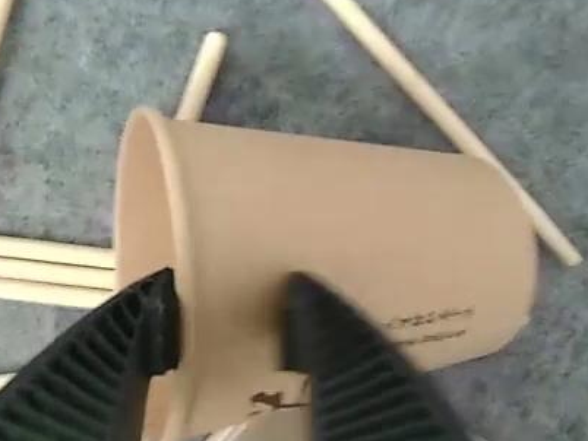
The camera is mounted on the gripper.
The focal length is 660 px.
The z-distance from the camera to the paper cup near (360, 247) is 0.14 m.
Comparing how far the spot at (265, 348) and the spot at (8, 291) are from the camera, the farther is the spot at (8, 291).
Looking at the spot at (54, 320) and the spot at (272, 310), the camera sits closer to the spot at (272, 310).
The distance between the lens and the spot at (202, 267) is 0.12 m.
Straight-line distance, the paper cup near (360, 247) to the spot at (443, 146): 0.06 m.
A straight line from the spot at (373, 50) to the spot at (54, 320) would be 0.12 m long.
